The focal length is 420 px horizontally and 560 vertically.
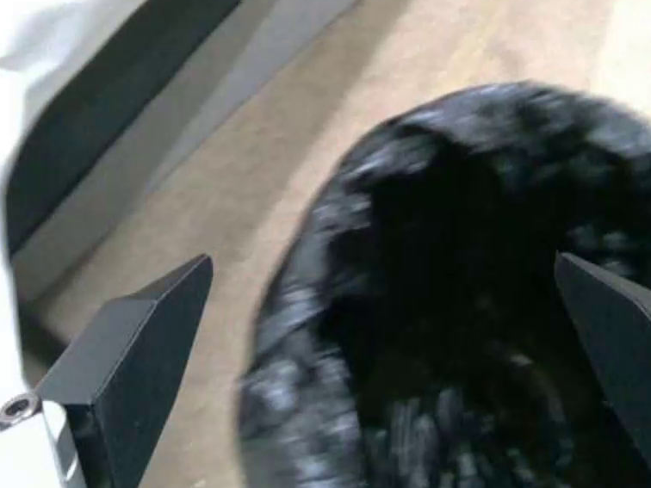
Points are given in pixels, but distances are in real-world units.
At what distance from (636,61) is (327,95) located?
503 mm

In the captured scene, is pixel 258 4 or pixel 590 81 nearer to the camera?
pixel 258 4

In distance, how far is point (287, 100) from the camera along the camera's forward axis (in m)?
0.61

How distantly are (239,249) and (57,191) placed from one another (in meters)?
0.21

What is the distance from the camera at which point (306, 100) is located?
61.5 cm

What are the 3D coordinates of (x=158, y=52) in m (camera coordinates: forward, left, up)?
(0.367, 0.142, 0.122)

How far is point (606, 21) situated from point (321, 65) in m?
0.49

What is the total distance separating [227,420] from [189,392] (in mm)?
45

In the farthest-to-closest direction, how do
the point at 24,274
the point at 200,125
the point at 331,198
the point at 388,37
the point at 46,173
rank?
1. the point at 388,37
2. the point at 200,125
3. the point at 24,274
4. the point at 46,173
5. the point at 331,198

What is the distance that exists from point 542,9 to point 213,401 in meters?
0.70

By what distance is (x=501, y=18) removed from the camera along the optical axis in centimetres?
69.6

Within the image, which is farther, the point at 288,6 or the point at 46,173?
the point at 288,6

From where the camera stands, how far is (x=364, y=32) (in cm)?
67.9

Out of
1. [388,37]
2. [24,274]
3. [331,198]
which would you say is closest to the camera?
[331,198]

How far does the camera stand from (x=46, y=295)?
493 mm

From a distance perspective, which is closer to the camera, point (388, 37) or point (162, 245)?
point (162, 245)

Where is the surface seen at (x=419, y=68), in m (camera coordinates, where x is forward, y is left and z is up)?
(0.645, -0.144, 0.202)

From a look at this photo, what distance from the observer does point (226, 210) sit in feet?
1.76

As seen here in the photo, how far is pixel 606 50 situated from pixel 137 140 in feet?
2.34

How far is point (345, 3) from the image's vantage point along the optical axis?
68.0 cm

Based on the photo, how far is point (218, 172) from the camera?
0.56 metres

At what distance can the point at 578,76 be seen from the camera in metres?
0.64

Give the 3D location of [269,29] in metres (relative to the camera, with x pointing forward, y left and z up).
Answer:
(0.578, 0.075, 0.217)
